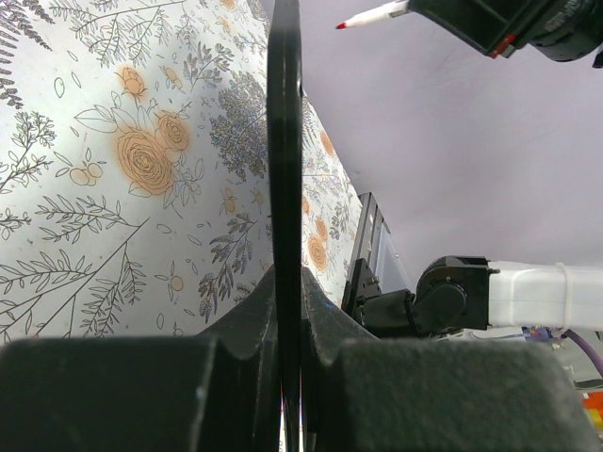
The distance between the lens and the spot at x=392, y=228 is 0.700 m.
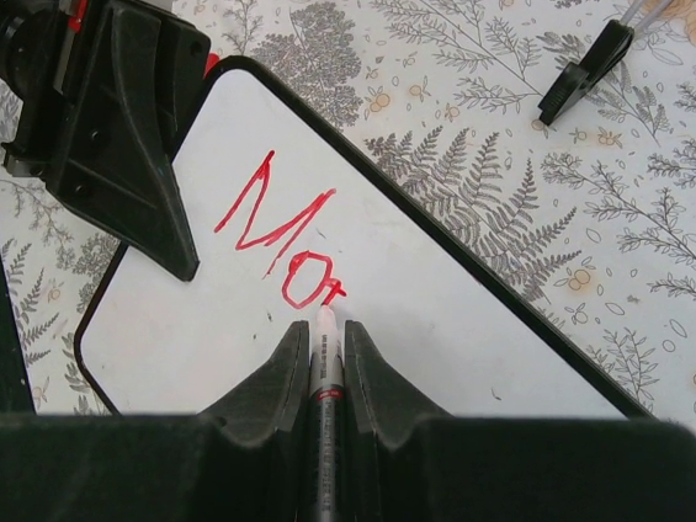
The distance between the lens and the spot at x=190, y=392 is 0.239 m.
